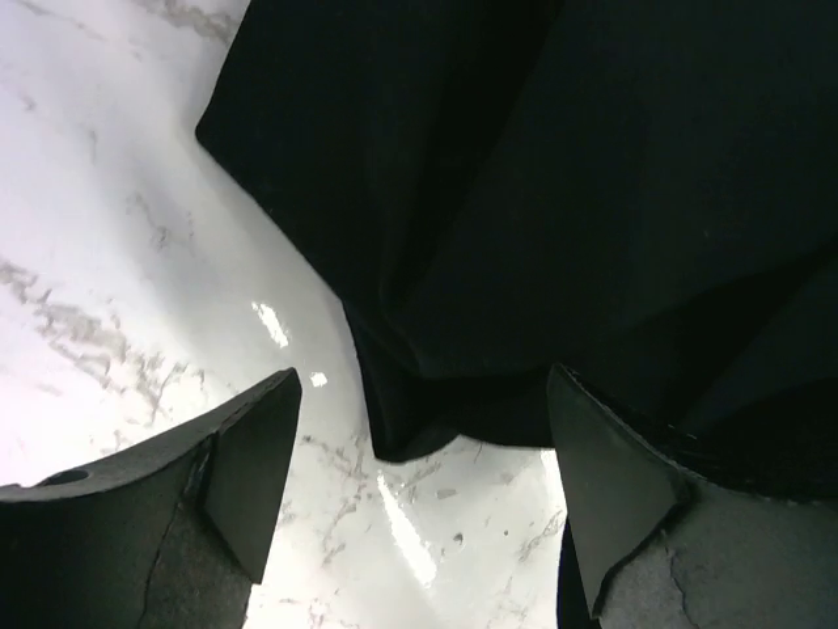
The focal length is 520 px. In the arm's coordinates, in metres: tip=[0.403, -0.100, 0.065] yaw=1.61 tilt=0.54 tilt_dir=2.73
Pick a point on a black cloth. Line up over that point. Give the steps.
Black cloth: at (525, 186)
Going straight down, the gripper lands at: (393, 326)
Gap right in the image ≈ 0.043 m
Gap up in the image ≈ 0.049 m
Image right, in the arm's axes = (cos(yaw), sin(yaw)) = (cos(1.61), sin(1.61)) = (-0.039, 0.999)
Image up, in the arm's axes = (-sin(yaw), cos(yaw)) = (-0.999, -0.039)
Move = gap right · image right + gap up · image up = 0.043 · (-0.039, 0.999) + 0.049 · (-0.999, -0.039) = (-0.051, 0.041) m
New position = tip + move = (0.403, -0.100) + (-0.051, 0.041) = (0.352, -0.059) m
Length of the move = √((-0.051)² + 0.041²) = 0.065 m
Lined up already (within 0.02 m)? 0.065 ≥ 0.02, so no
